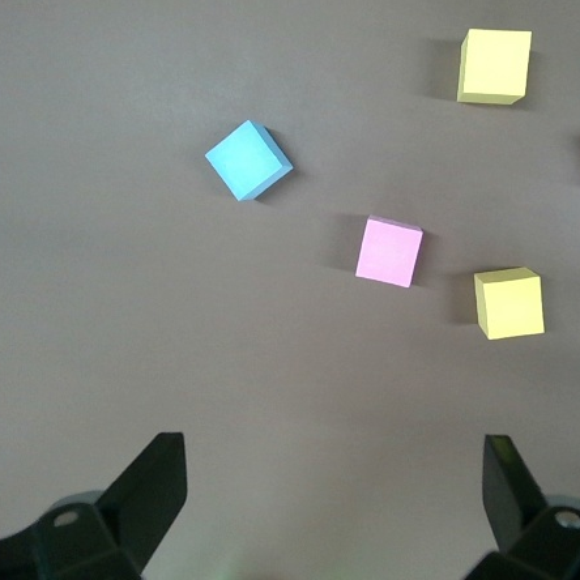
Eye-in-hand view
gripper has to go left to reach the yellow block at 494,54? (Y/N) N
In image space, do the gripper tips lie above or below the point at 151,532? above
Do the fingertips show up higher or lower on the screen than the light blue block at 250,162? lower
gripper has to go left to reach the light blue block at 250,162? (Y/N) Y
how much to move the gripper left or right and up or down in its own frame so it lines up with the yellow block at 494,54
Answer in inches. 5.3 inches to the right, 9.7 inches up
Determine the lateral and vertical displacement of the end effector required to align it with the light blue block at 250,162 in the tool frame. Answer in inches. 4.4 inches to the left, 5.7 inches up
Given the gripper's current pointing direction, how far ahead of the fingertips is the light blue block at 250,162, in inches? roughly 14.8 inches
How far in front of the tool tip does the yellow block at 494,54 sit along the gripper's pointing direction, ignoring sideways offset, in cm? roughly 35.2 centimeters
